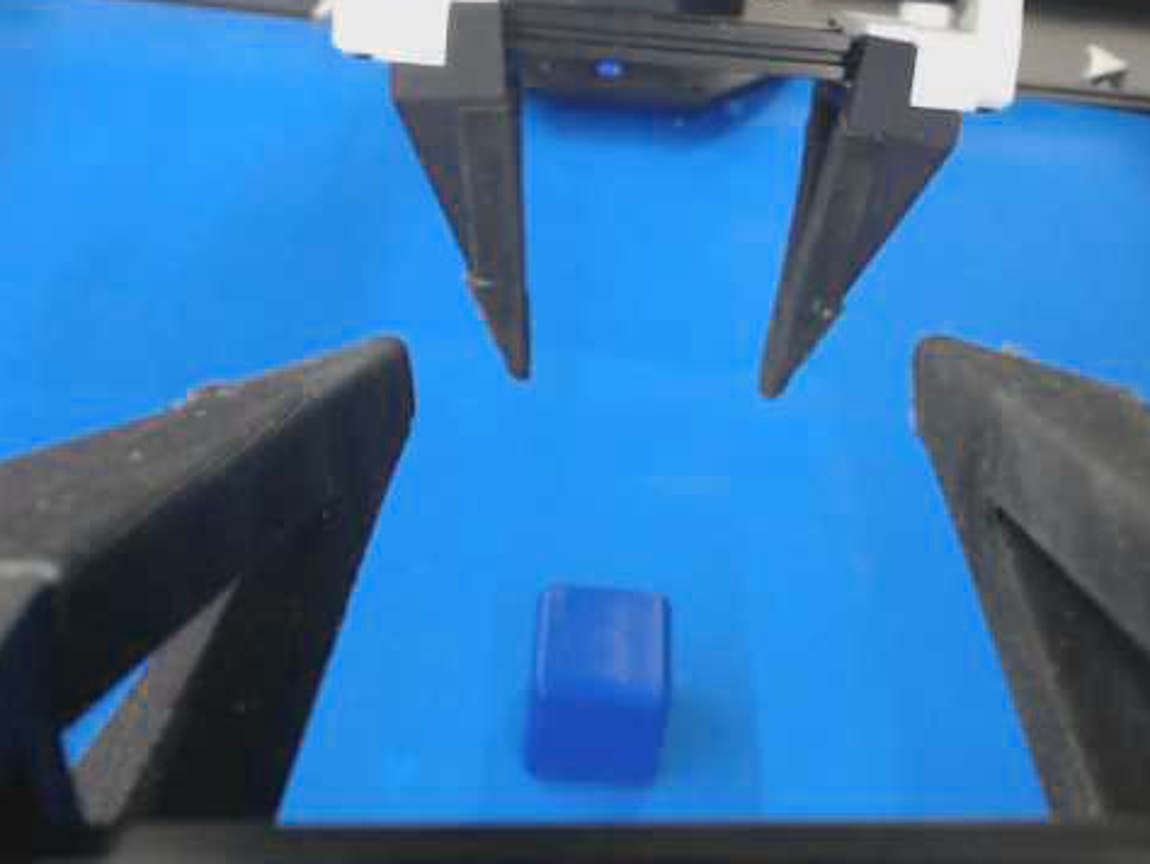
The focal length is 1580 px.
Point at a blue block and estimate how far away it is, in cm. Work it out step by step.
Location: (602, 639)
Endpoints: (593, 780), (608, 592)
Apparent size = sqrt((608 - 593)^2 + (780 - 592)^2) = 189 px
True size ≈ 5.3 cm
Depth = focal length * true size / apparent size = 1580 * 5.3 / 189 = 44.3 cm
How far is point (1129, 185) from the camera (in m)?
0.778
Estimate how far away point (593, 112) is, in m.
0.761
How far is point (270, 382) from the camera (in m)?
0.134
